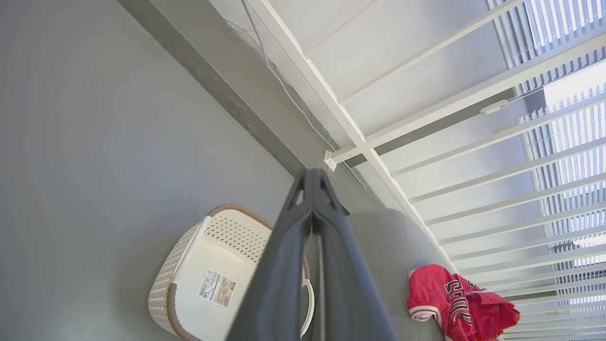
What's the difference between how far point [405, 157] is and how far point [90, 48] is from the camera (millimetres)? 657
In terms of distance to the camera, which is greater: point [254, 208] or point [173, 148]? point [254, 208]
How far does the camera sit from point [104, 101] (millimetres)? 459
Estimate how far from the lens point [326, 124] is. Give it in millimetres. 1086
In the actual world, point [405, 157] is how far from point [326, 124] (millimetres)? 420
